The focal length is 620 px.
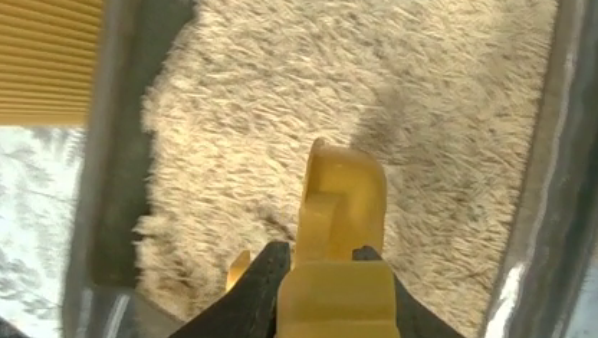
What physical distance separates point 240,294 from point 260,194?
0.849 ft

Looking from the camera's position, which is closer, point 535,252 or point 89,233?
point 535,252

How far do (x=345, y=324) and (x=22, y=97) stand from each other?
335mm

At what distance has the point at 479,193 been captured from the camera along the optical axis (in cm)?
31.6

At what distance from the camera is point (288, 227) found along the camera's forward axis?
0.36 m

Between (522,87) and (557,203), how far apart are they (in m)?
0.09

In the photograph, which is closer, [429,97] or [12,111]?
[429,97]

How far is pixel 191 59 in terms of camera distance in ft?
1.26

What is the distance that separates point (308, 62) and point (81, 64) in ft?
0.45

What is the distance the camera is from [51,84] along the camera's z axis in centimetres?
37.4

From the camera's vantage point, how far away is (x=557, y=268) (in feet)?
0.75

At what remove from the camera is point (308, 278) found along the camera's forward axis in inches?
3.57

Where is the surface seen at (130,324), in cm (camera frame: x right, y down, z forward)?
(-9.1, 8.4, 33.8)

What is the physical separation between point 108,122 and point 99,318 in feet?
0.36

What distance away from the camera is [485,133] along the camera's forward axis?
12.24 inches

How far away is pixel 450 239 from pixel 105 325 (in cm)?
19.3

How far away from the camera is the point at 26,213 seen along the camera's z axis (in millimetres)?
479

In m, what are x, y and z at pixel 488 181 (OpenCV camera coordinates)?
(0.097, 0.007, 0.313)

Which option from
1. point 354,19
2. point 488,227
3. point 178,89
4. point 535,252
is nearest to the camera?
point 535,252

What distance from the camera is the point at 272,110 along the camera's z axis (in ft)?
1.19

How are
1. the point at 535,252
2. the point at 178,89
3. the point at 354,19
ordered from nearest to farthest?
the point at 535,252
the point at 354,19
the point at 178,89

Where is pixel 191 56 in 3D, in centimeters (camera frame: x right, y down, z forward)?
(-6.5, -6.8, 38.4)
